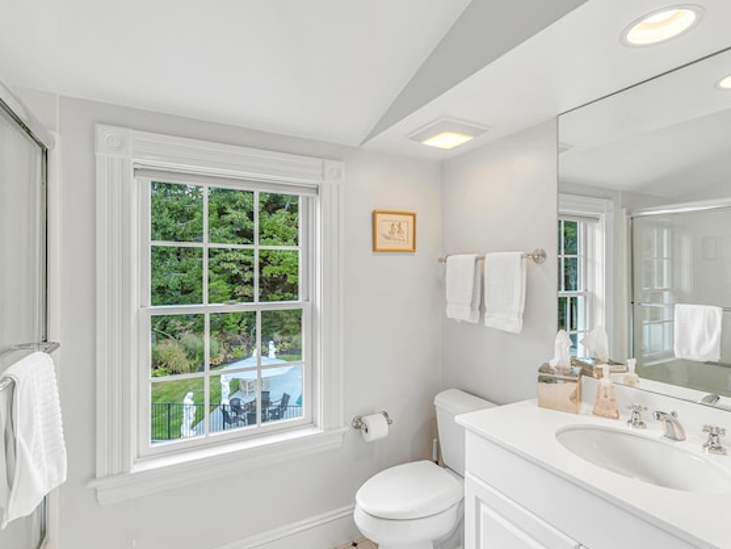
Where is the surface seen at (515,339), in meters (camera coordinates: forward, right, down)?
(1.85, 0.72, 0.31)

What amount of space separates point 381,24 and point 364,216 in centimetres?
93

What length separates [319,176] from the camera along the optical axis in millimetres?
1933

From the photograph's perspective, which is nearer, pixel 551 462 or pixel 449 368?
pixel 551 462

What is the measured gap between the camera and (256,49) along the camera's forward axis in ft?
4.46

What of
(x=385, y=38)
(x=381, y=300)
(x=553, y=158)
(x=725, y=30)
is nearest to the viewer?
(x=725, y=30)

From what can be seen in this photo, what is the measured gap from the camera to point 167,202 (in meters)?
1.73

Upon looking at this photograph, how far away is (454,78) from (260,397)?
1.64 m

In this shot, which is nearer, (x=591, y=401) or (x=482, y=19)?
(x=482, y=19)

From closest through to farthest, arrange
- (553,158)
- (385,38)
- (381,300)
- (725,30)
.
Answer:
1. (725,30)
2. (385,38)
3. (553,158)
4. (381,300)

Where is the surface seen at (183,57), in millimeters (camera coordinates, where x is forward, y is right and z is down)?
(1343, -636, -757)

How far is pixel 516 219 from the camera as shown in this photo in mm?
1831

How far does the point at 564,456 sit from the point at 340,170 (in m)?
1.53

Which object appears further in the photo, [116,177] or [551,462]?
[116,177]

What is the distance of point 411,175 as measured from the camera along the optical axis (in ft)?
7.20

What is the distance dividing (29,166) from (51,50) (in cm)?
39

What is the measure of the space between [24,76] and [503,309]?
6.79 feet

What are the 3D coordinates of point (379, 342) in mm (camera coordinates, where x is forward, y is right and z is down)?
(2112, 79, 369)

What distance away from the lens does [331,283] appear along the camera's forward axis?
197 cm

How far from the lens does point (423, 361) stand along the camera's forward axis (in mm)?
2247

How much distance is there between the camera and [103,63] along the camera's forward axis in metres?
1.34

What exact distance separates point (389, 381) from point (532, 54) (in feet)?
5.37

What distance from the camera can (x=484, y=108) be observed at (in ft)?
4.96
